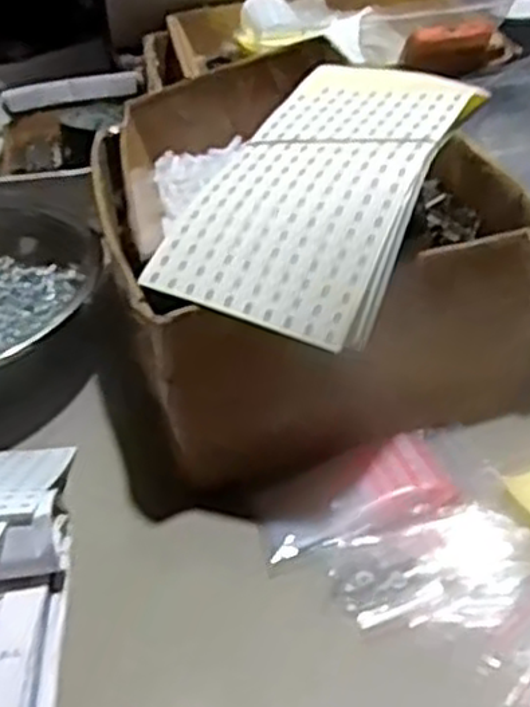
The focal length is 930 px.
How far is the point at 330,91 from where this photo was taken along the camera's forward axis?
61.4 centimetres

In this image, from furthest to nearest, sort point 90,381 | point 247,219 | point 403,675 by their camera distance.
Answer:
point 90,381 > point 247,219 > point 403,675

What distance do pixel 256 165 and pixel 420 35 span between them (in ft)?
1.012

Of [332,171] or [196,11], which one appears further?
[196,11]

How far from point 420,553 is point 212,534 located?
0.122m

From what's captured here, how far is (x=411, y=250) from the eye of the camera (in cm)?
54.1

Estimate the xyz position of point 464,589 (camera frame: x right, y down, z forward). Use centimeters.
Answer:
(10.7, 12.6, 49.6)

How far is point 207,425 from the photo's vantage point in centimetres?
55.2

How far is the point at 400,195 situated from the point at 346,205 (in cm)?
3.1

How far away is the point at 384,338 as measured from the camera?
0.557 metres

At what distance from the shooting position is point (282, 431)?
557 millimetres

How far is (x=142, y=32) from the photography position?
98.4cm

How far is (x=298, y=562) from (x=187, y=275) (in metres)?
0.172

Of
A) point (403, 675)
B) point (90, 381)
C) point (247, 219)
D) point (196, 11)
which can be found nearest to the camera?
point (403, 675)

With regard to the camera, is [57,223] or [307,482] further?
[57,223]

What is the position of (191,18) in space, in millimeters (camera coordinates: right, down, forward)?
(-75, -343, 951)

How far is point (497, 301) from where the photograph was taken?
1.871ft

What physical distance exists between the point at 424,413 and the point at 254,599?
16.4cm

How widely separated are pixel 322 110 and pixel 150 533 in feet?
0.938

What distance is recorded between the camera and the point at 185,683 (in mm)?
469

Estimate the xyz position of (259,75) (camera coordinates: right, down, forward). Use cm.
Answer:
(-0.4, -21.9, 73.4)

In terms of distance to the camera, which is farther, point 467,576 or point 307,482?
point 307,482

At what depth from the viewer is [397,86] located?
1.967ft
